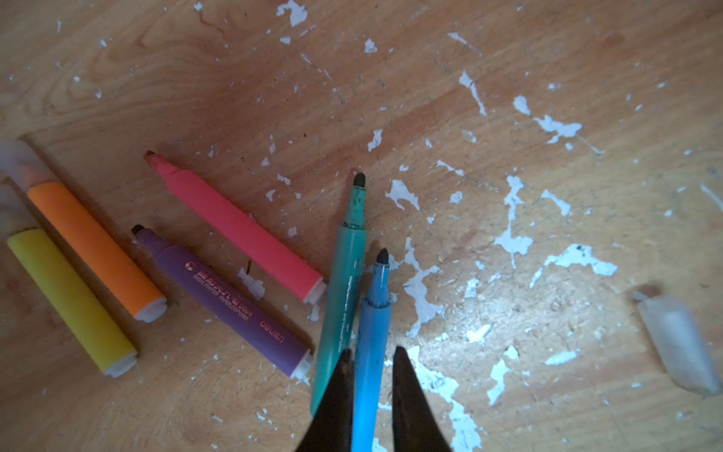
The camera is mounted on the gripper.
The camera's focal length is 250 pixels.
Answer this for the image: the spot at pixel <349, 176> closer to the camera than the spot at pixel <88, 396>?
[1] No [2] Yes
2
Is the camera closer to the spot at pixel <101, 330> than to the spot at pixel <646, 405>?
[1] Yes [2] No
2
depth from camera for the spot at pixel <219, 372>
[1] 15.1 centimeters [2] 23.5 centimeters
1
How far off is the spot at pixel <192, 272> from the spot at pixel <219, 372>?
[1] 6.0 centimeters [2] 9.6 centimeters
1
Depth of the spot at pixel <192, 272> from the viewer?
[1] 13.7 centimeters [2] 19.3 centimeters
1
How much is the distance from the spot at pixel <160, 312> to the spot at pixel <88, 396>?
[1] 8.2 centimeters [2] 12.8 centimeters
1
